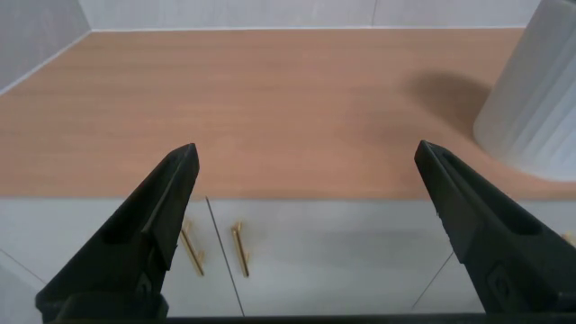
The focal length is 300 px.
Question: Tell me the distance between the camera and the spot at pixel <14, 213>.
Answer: Around 42cm

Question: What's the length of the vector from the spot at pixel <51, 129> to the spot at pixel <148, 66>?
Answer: Around 25cm

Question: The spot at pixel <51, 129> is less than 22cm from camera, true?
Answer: Nope

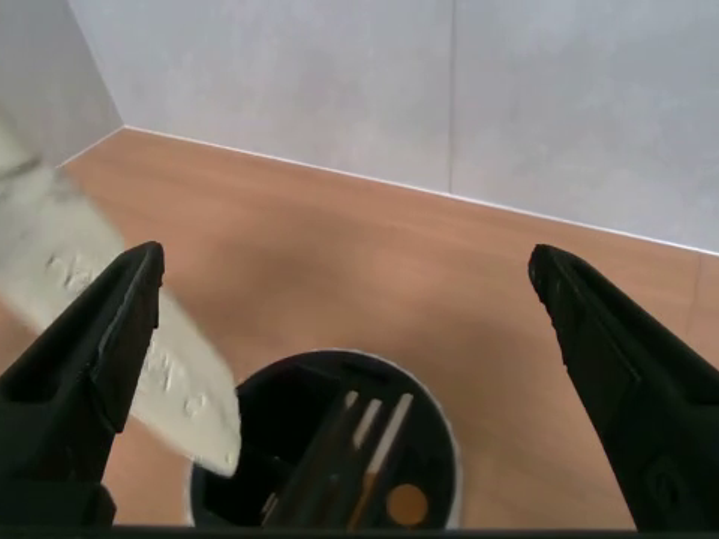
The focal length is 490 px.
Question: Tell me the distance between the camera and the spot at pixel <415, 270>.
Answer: Around 66cm

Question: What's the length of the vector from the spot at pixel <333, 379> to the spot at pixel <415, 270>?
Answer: Around 38cm

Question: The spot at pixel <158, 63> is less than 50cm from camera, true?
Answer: Nope

